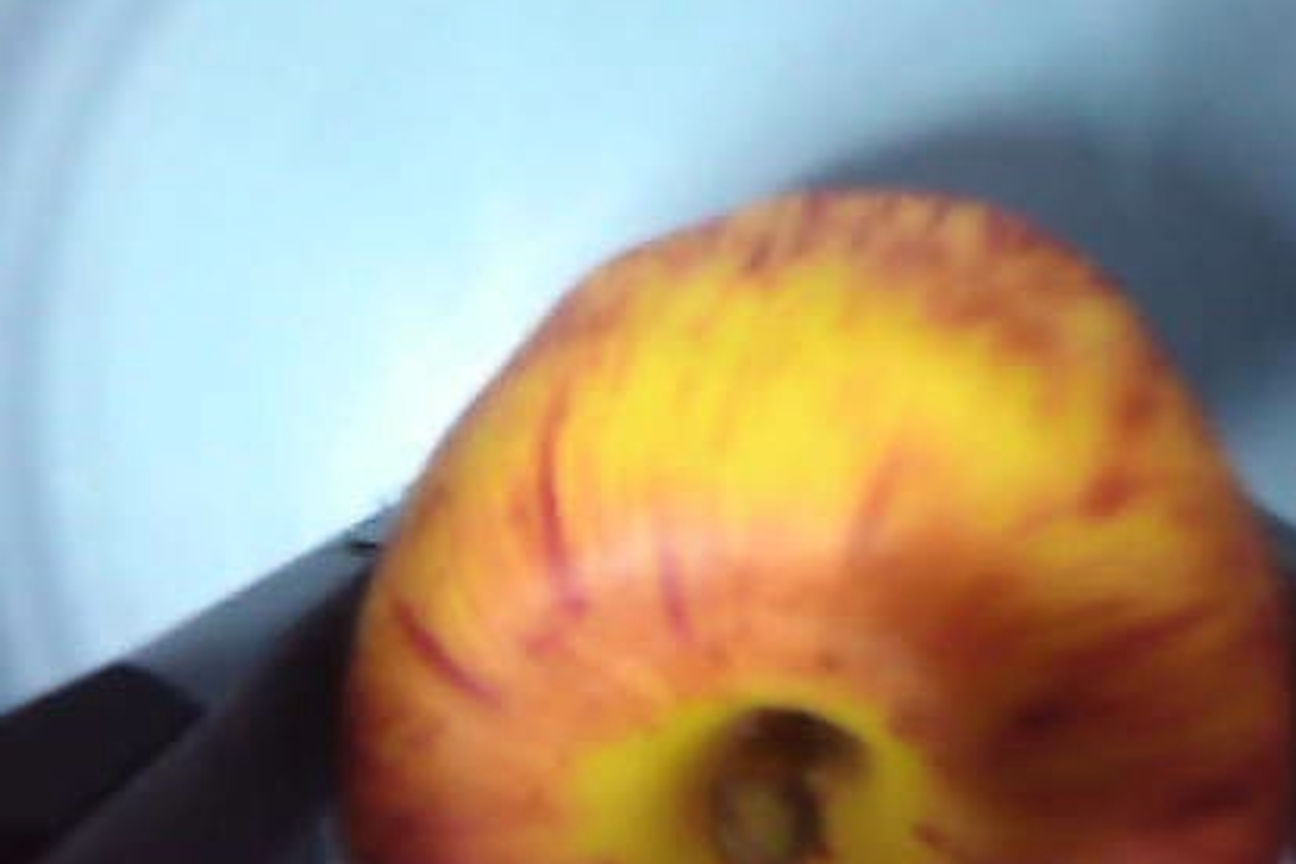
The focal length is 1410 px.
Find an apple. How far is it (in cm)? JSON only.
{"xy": [840, 565], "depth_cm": 7.8}
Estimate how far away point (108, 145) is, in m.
0.146
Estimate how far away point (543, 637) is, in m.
0.081
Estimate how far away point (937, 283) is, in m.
0.087
